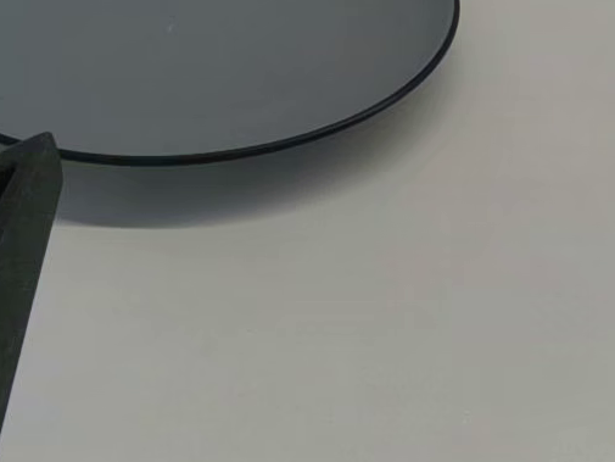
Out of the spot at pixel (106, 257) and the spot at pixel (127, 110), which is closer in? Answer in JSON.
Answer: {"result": "spot at pixel (106, 257)"}
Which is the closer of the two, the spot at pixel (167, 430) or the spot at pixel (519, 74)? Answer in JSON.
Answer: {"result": "spot at pixel (167, 430)"}
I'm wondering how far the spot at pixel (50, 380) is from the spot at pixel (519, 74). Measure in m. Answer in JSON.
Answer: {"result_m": 0.212}
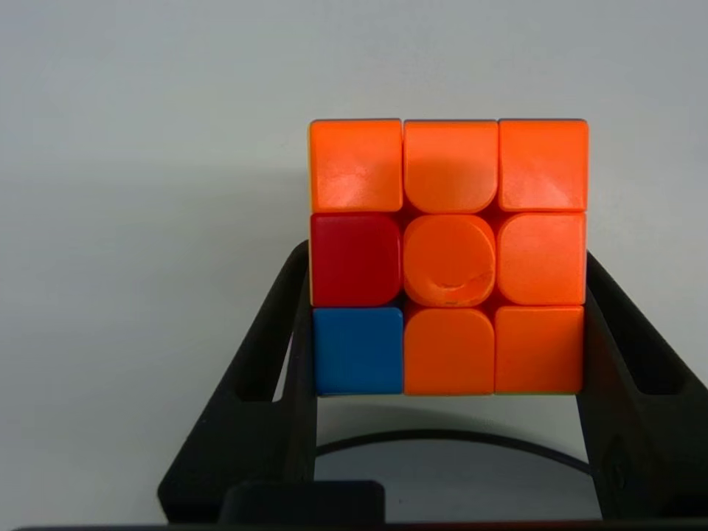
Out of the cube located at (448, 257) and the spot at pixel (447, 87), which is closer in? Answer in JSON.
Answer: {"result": "cube located at (448, 257)"}
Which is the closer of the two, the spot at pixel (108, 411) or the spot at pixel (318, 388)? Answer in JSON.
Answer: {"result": "spot at pixel (318, 388)"}
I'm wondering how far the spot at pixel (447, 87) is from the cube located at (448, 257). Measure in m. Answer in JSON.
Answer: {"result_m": 0.098}
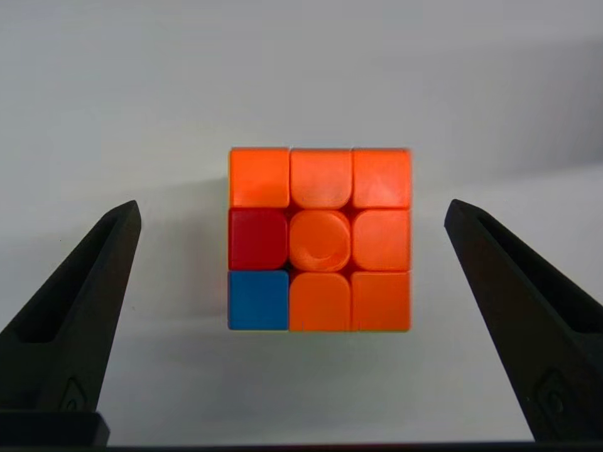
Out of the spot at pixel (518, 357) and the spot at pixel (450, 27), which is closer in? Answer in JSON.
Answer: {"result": "spot at pixel (518, 357)"}
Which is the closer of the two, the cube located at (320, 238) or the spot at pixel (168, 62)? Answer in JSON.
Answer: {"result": "cube located at (320, 238)"}
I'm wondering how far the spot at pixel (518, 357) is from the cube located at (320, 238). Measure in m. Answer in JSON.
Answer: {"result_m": 0.052}
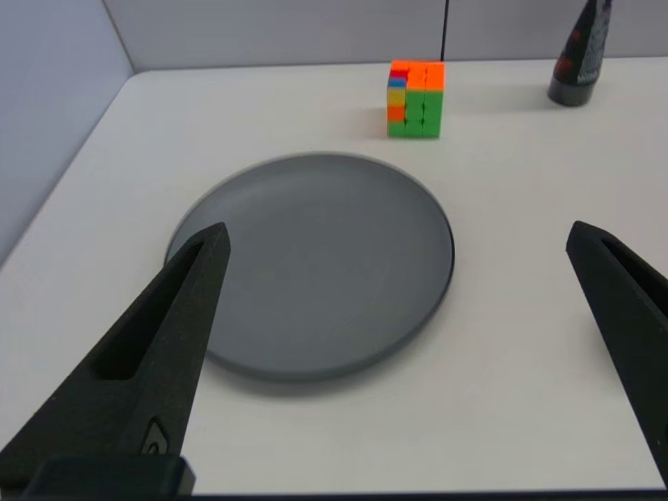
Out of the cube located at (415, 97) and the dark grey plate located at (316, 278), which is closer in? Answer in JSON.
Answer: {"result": "dark grey plate"}
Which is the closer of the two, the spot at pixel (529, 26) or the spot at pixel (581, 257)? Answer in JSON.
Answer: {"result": "spot at pixel (581, 257)"}
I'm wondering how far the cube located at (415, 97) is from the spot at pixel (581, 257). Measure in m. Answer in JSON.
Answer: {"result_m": 0.359}
